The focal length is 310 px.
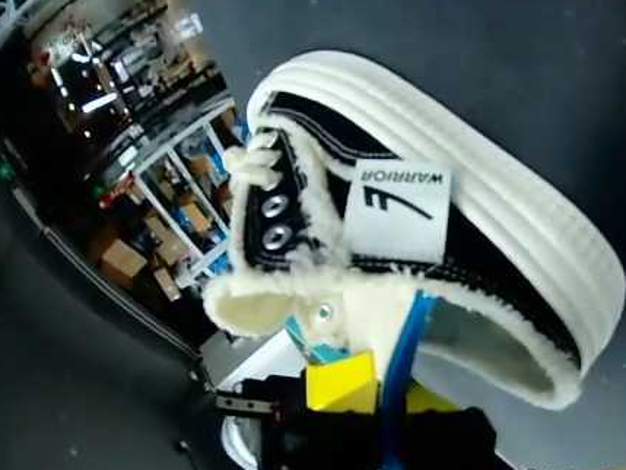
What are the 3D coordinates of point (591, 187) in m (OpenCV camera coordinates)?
(0.089, -0.019, 0.069)

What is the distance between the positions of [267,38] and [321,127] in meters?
0.15

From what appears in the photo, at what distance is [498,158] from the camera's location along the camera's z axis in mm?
94

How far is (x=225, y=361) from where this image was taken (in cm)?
398.6

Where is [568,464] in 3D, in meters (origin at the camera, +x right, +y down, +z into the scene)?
(0.283, 0.274, 0.186)

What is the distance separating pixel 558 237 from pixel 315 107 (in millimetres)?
118

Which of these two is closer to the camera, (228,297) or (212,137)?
(228,297)

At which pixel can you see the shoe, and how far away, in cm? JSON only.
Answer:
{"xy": [483, 243], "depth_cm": 8.9}

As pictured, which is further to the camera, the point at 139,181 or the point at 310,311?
the point at 139,181

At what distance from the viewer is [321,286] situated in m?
0.10

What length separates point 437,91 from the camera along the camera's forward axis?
11.2cm

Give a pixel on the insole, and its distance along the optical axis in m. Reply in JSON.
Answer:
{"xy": [399, 374], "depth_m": 0.084}

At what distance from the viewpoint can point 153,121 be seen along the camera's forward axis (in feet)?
7.63

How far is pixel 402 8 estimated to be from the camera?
9.6cm

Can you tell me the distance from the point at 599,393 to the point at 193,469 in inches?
178.38

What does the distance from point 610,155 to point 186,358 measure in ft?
16.15

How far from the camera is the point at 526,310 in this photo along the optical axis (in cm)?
7.5

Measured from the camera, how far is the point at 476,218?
0.09 m
